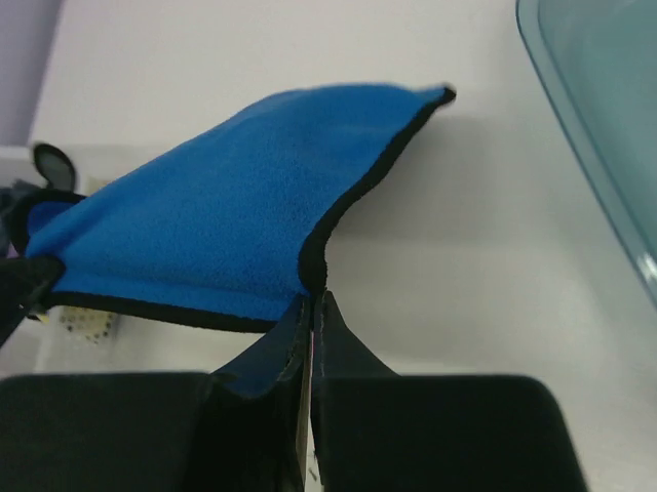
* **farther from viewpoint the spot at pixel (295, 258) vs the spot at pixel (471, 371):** the spot at pixel (471, 371)
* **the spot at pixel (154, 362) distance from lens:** 455 mm
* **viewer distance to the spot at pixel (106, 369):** 466 mm
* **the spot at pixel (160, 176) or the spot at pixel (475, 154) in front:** the spot at pixel (160, 176)
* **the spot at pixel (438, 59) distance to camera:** 393 mm
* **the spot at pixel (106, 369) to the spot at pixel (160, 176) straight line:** 356 mm
